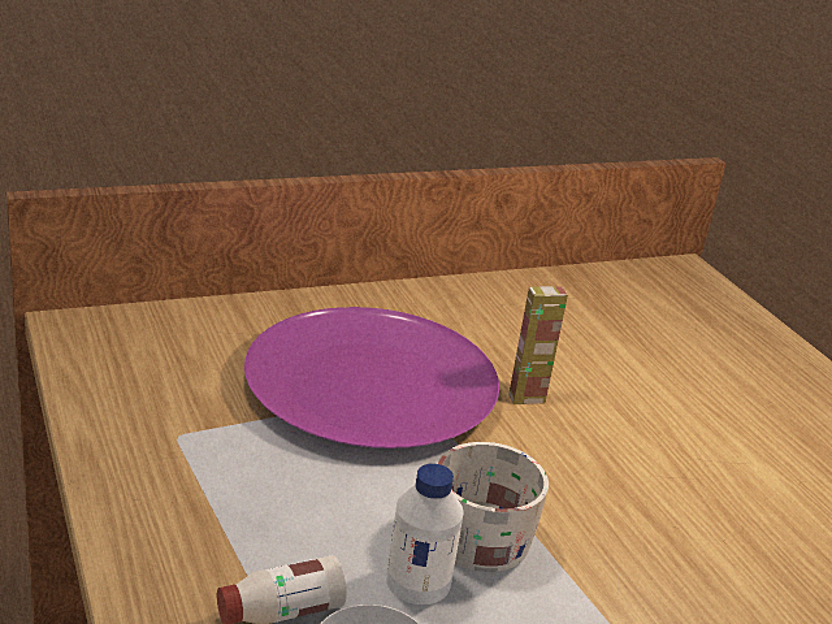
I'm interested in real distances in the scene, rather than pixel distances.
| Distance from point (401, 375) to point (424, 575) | 36 centimetres |
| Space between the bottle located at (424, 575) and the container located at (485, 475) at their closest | 1 centimetre |
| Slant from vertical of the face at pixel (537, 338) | 0° |
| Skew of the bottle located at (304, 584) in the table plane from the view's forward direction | 62° |
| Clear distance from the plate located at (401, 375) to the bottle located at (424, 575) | 14 centimetres |
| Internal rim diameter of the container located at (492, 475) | 9 centimetres |
